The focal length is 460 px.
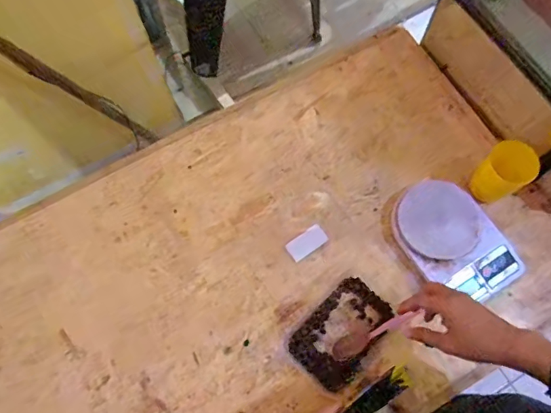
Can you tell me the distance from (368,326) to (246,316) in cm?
18.5

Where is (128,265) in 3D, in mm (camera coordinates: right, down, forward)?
(-232, 94, 725)

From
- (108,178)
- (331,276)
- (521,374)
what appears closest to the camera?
(521,374)

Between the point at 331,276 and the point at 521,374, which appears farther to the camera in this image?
the point at 331,276

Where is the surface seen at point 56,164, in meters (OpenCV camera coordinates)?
(-0.663, -0.126, 1.388)

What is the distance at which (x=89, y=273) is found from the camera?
725 millimetres

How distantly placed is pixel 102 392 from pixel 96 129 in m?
0.923

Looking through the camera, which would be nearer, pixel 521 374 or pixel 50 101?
pixel 521 374

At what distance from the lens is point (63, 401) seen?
673 millimetres

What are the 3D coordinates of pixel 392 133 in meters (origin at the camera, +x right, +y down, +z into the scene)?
(0.204, -0.127, 0.799)

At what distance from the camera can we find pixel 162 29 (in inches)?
62.04

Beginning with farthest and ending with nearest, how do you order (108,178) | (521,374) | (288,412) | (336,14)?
(336,14) → (108,178) → (288,412) → (521,374)

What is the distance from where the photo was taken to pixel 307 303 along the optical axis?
0.701 metres

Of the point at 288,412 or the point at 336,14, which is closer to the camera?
the point at 288,412

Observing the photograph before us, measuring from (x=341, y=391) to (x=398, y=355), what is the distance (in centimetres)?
9.9

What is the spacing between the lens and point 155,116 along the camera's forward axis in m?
1.553

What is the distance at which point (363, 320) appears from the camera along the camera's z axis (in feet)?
2.258

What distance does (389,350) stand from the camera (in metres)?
0.675

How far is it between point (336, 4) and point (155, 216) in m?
1.419

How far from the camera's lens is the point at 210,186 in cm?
76.9

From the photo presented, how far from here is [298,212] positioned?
2.480ft

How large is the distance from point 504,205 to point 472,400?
1.149ft

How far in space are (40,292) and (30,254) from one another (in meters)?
0.069
